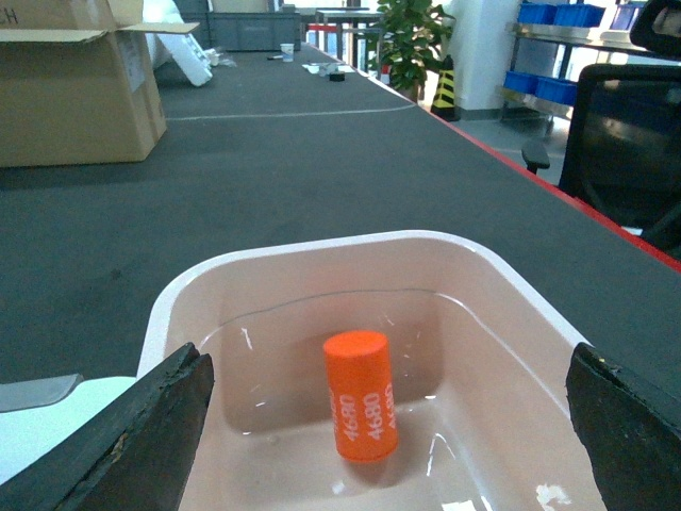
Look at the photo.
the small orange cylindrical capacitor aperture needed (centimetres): 4.5
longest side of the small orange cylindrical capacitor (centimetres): 9.6
